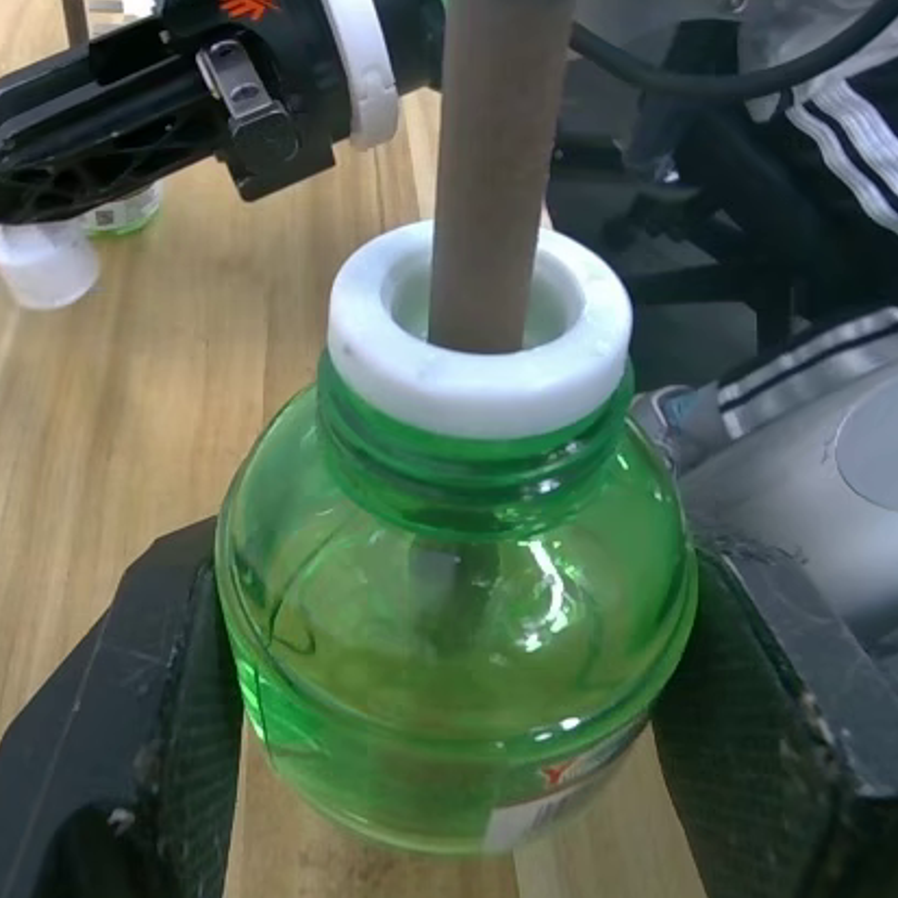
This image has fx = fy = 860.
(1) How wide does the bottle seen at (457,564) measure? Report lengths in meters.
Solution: Probably around 0.040 m.
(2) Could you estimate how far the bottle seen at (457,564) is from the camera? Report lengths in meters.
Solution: It's 0.066 m away.
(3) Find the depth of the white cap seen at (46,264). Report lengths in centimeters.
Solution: 23.4 cm or so.
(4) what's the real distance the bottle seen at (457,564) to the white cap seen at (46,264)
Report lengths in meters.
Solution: Somewhere around 0.202 m.
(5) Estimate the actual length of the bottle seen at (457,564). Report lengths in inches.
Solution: I'd say 2.2 in.
